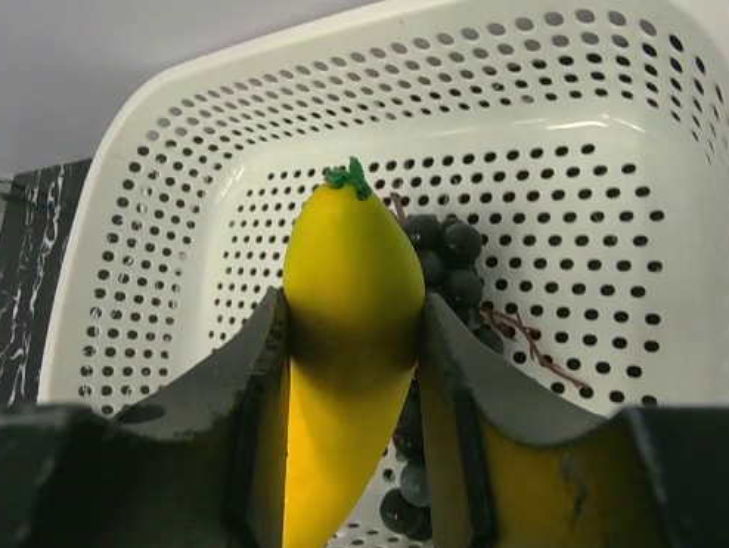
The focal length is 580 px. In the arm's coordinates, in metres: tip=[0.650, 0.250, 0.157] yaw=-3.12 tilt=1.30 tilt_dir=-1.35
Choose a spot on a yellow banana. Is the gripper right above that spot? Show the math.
Yellow banana: at (340, 359)
Spot straight below the gripper: (360, 306)
Error right in the image ≈ 0.006 m, ignoring height (the point only appears left of the landing spot because of the viewpoint)
Error up in the image ≈ -0.016 m
Image right, in the arm's axes = (cos(yaw), sin(yaw)) = (cos(-3.12), sin(-3.12)) = (-1.000, -0.022)
Image up, in the arm's axes = (-sin(yaw), cos(yaw)) = (0.022, -1.000)
Move = error right × image right + error up × image up = 0.006 × (-1.000, -0.022) + (-0.016) × (0.022, -1.000) = (-0.006, 0.016) m
New position = tip + move = (0.650, 0.250) + (-0.006, 0.016) = (0.644, 0.266) m
Length of the move = √((-0.006)² + 0.016²) = 0.017 m
Lined up (within 0.02 m)? 0.017 < 0.02, so yes
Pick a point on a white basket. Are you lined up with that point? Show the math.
White basket: at (716, 315)
Spot straight below the gripper: (360, 306)
Error right in the image ≈ 0.069 m
Error up in the image ≈ 0.011 m
Image right, in the arm's axes = (cos(yaw), sin(yaw)) = (cos(-3.12), sin(-3.12)) = (-1.000, -0.022)
Image up, in the arm's axes = (-sin(yaw), cos(yaw)) = (0.022, -1.000)
Move = error right × image right + error up × image up = 0.069 × (-1.000, -0.022) + 0.011 × (0.022, -1.000) = (-0.069, -0.013) m
New position = tip + move = (0.650, 0.250) + (-0.069, -0.013) = (0.581, 0.237) m
Length of the move = √((-0.069)² + (-0.013)²) = 0.070 m
Lined up (within 0.02 m)? 0.070 ≥ 0.02, so no
